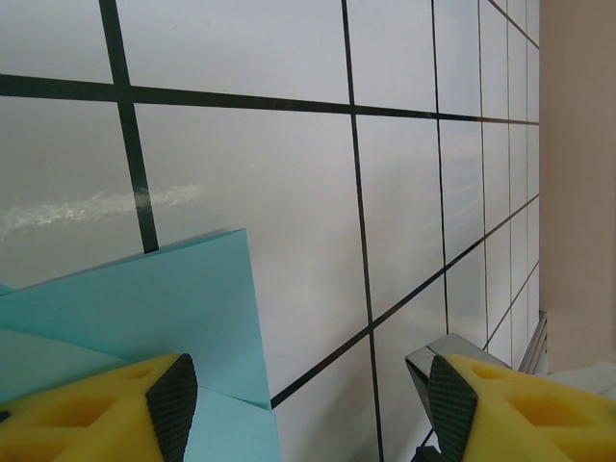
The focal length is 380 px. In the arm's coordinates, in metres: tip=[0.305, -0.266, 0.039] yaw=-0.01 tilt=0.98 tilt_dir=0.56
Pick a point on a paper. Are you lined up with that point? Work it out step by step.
Paper: at (155, 299)
Where the gripper would land if lowered vertically: (227, 347)
Error right in the picture ≈ -0.024 m
Error up in the picture ≈ 0.018 m
Picture right, in the arm's axes = (cos(yaw), sin(yaw)) = (cos(-0.01), sin(-0.01)) = (1.000, -0.010)
Picture up, in the arm's axes = (-sin(yaw), cos(yaw)) = (0.010, 1.000)
Move = error right * picture right + error up * picture up = -0.024 * (1.000, -0.010) + 0.018 * (0.010, 1.000) = (-0.024, 0.018) m
Target = tip + move = (0.305, -0.266) + (-0.024, 0.018) = (0.281, -0.248) m
Length of the move = sqrt((-0.024)^2 + 0.018^2) = 0.030 m
Lined up (within 0.02 m)? 0.030 >= 0.02, so no
